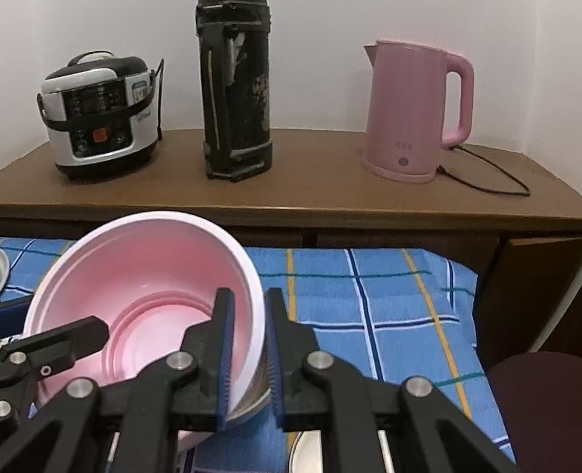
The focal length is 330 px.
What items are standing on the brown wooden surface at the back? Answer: Rice cooker, dark flask-like container, electric kettle
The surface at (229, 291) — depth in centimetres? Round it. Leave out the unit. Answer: 12
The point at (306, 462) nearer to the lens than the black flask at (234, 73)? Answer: yes
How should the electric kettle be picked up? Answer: By its handle, keeping it upright
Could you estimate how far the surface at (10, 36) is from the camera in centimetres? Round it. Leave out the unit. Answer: 45
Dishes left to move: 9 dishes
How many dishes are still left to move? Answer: There are 9 dishes left to move.
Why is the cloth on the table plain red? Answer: The cloth isn't plain red; it is blue with stripes in white, yellow and other colours.
